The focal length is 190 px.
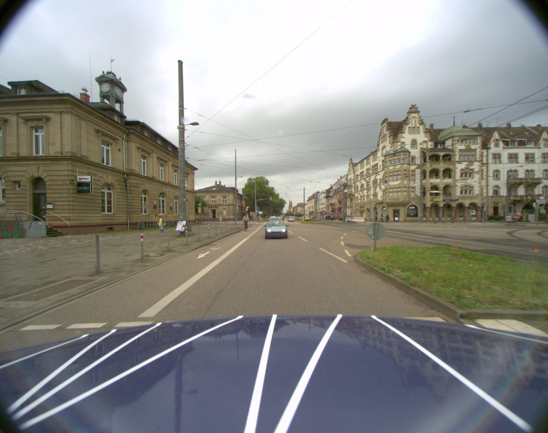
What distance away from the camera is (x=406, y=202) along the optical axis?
135 ft

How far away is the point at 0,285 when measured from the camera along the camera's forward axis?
4.96 meters

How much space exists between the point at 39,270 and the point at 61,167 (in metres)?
12.7

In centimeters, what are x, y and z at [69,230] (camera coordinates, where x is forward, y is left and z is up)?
(1425, 1527, -87)

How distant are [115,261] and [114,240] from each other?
7.27 meters

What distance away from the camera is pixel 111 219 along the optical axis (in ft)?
58.0

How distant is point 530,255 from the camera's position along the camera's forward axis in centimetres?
778

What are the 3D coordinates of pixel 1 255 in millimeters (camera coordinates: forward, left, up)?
(8446, 12017, -1607)

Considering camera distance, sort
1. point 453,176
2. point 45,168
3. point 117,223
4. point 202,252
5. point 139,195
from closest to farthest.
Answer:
point 202,252 < point 45,168 < point 117,223 < point 139,195 < point 453,176

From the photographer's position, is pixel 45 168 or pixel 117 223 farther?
pixel 117 223

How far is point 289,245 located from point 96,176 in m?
17.5

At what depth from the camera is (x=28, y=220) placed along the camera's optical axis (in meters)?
14.5

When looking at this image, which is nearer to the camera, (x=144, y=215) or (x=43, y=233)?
(x=43, y=233)

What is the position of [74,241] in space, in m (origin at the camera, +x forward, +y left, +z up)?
(12.27, 12.82, -1.45)

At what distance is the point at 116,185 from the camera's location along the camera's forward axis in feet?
59.8

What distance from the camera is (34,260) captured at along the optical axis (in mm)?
7524

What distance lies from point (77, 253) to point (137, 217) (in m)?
12.5

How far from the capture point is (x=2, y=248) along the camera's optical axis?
9693mm

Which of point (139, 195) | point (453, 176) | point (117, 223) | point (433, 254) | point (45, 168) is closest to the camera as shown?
point (433, 254)

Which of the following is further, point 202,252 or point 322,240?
point 322,240

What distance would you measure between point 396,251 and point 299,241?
18.9 ft

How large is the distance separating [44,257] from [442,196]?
55.0 metres

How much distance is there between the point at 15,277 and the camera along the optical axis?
565 centimetres
